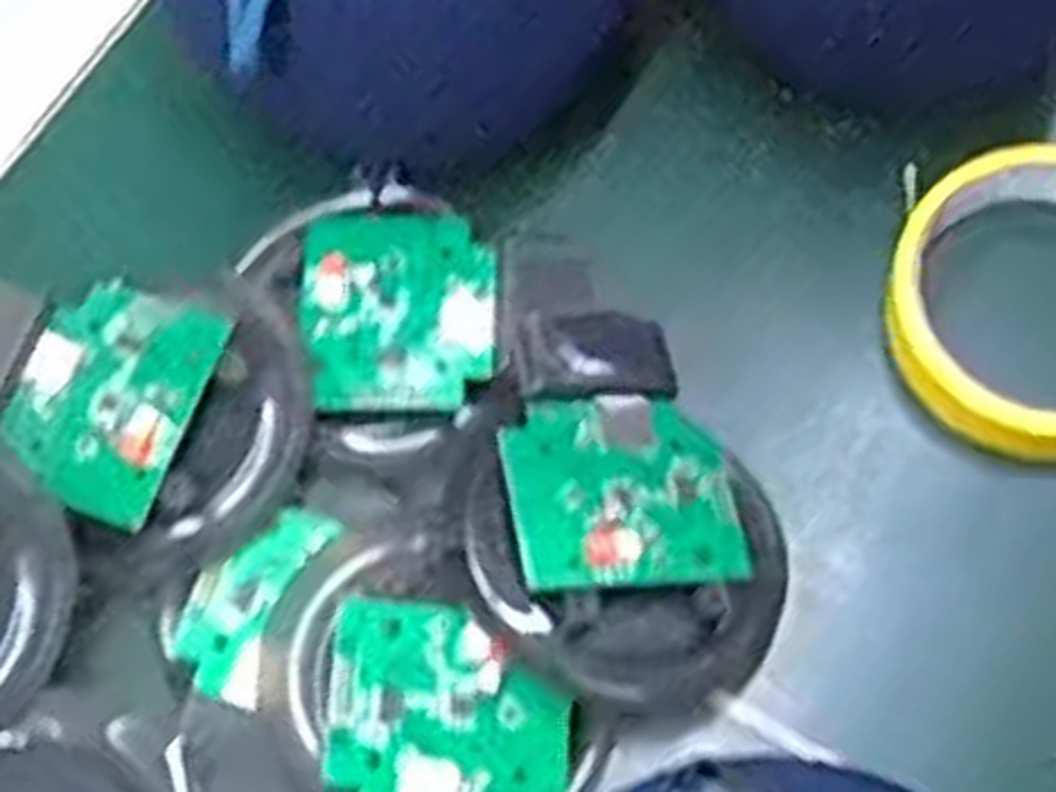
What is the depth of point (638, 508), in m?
0.406
